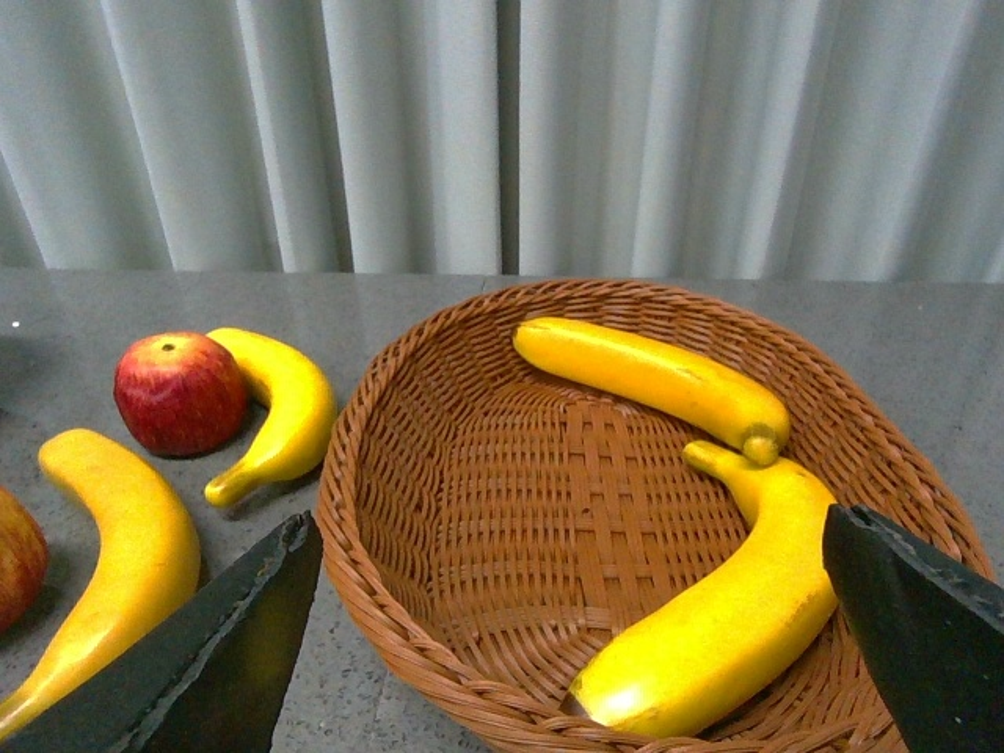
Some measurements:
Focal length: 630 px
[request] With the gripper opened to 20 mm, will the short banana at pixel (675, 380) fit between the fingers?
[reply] Nope
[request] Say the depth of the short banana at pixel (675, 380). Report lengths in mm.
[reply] 362 mm
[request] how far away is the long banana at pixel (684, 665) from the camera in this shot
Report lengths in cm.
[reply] 20.3 cm
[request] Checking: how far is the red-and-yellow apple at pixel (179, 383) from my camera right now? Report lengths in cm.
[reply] 35.0 cm
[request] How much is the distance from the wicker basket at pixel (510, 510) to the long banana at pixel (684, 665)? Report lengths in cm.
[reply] 13.4 cm
